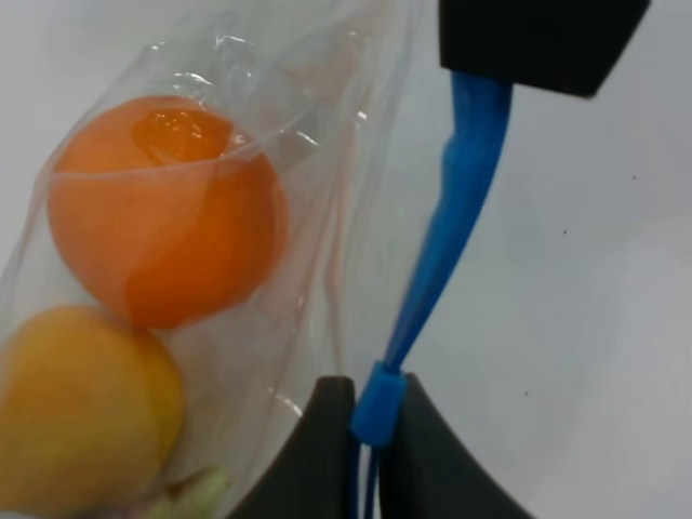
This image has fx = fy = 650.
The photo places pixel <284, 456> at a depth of 0.092m.
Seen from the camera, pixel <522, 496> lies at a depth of 0.200m.
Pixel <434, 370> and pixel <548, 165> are 0.080m apart.
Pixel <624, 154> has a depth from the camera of 0.216m.
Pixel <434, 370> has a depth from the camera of 0.225m.
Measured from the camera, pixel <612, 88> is 0.224m away.
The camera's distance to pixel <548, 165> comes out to 0.226m.
